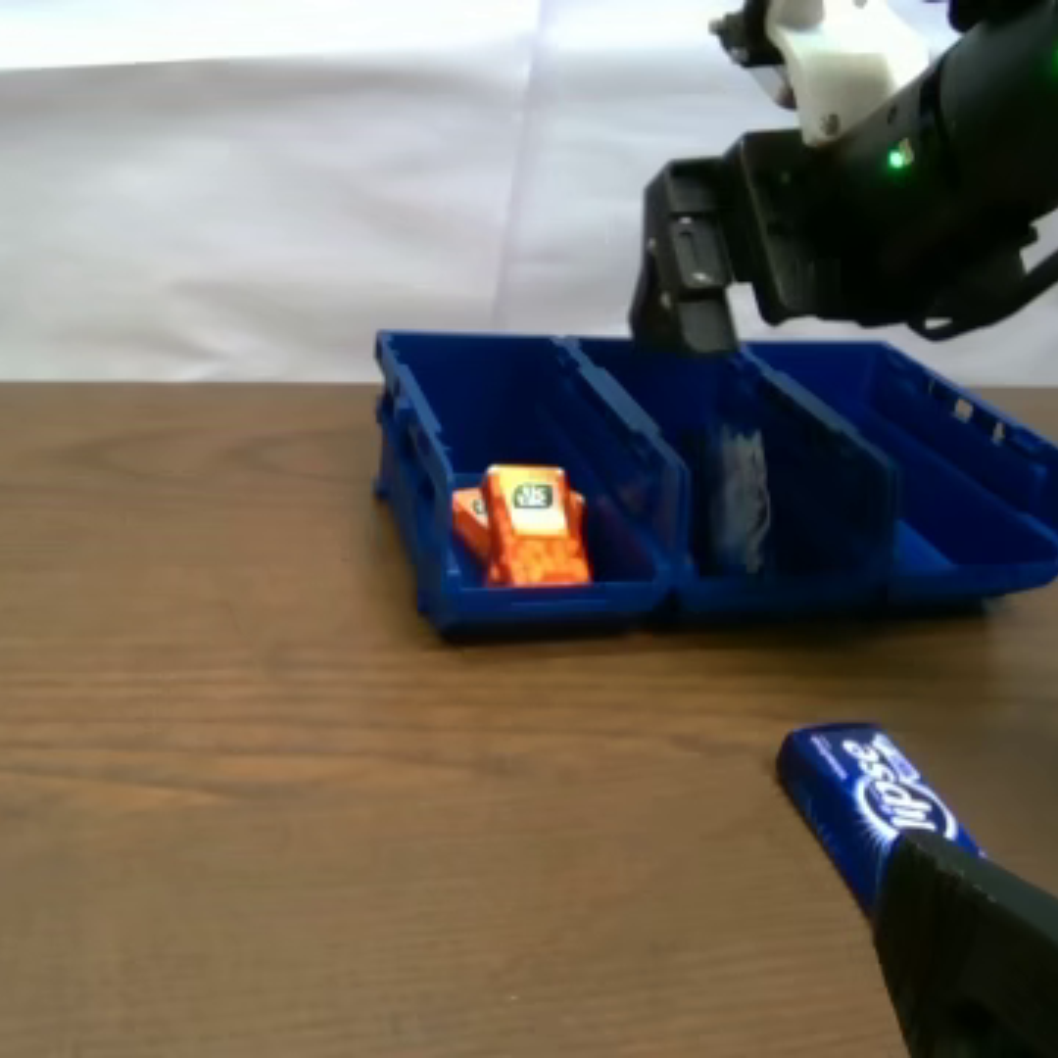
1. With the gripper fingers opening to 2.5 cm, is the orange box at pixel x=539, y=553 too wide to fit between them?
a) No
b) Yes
b
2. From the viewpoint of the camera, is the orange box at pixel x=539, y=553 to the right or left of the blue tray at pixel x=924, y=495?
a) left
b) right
a
